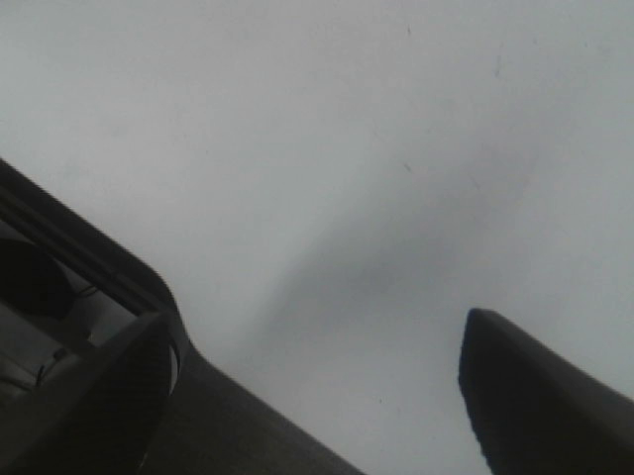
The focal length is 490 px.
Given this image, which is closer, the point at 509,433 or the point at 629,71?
the point at 509,433

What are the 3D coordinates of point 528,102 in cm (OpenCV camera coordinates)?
(13.0, -7.1, 30.5)

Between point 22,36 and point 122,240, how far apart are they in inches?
4.85

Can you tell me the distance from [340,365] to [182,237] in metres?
0.12

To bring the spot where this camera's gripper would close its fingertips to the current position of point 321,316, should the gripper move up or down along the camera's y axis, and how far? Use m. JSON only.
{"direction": "down", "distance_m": 0.027}

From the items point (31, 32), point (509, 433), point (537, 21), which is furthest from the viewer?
point (537, 21)

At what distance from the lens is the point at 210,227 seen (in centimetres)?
28.7

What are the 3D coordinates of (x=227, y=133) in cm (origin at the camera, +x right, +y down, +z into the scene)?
(-5.1, -4.9, 28.5)

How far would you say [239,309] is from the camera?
29.1 cm

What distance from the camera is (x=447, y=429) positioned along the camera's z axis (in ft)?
1.00

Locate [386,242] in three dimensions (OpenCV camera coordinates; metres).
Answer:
(0.042, 0.015, 0.297)

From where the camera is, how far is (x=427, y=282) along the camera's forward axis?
30.0cm

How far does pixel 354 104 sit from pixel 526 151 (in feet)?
0.36

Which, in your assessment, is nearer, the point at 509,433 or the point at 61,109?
the point at 509,433

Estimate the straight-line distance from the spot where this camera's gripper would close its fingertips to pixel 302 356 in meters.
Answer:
0.18

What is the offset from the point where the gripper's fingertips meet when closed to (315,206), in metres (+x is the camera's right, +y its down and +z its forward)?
(-0.001, -0.038, 0.172)

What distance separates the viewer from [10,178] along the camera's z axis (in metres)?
0.28

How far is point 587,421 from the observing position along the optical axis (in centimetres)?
7.3

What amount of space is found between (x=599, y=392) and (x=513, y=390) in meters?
0.02

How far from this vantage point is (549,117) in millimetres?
307

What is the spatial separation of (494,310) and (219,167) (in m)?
0.19

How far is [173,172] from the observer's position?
283 millimetres

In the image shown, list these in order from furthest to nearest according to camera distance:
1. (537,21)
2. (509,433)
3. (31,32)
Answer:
1. (537,21)
2. (31,32)
3. (509,433)

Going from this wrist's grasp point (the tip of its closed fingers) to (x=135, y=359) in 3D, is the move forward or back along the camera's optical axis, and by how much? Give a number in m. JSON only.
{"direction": "back", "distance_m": 0.024}

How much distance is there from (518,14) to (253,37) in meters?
0.16

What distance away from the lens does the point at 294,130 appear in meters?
0.29
